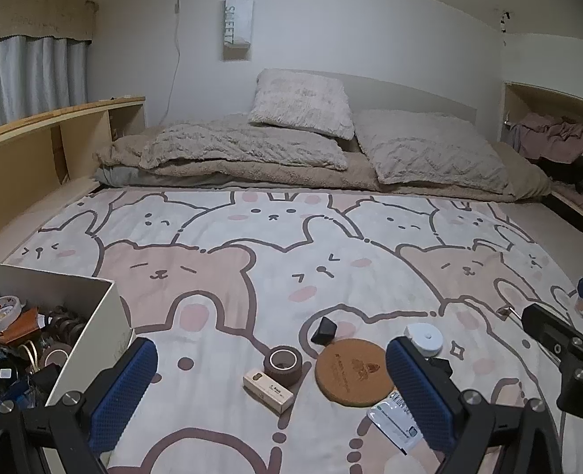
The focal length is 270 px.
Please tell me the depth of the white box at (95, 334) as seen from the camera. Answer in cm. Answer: Approx. 18.0 centimetres.
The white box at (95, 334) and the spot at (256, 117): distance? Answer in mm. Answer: Approx. 878 millimetres.
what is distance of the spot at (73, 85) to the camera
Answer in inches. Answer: Approx. 31.4 inches.
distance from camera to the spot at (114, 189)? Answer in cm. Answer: Approx. 74.7 centimetres.
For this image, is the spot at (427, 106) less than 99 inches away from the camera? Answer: Yes.
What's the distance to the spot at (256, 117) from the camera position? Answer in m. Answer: Approx. 0.895 metres.
